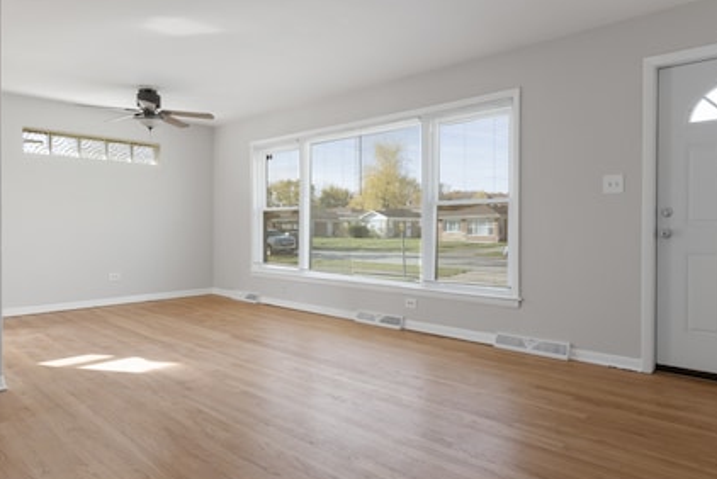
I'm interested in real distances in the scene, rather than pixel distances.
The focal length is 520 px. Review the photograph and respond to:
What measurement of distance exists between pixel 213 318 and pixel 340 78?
3.04m

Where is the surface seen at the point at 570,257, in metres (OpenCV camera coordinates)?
(1.70, 0.14, 4.09)

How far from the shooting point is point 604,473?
2.17 metres

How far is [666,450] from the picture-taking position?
7.82 ft

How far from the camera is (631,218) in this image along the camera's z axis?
12.3 feet

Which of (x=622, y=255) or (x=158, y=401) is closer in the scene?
(x=158, y=401)

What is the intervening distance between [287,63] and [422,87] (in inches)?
52.4

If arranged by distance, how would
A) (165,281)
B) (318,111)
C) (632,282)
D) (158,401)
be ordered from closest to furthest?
(158,401) → (632,282) → (318,111) → (165,281)

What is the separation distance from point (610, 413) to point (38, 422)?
3.17 m

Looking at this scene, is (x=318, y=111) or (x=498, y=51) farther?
(x=318, y=111)

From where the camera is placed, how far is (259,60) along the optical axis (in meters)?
4.77

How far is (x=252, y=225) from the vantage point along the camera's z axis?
7345 mm

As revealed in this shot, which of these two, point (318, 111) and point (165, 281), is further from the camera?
point (165, 281)

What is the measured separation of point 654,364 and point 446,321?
1.83 meters

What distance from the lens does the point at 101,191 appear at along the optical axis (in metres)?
6.98

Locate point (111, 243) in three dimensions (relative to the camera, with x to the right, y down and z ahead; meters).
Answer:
(-3.31, 0.06, 7.06)

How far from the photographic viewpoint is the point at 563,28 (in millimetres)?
3920

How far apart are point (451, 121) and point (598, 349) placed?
97.2 inches

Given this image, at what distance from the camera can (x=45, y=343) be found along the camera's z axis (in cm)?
478

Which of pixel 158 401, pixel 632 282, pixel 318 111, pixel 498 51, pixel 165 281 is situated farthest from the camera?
pixel 165 281

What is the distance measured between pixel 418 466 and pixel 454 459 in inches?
7.1

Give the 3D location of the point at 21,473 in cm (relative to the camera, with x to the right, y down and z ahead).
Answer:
(-145, 101, 228)

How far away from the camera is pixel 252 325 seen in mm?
5592
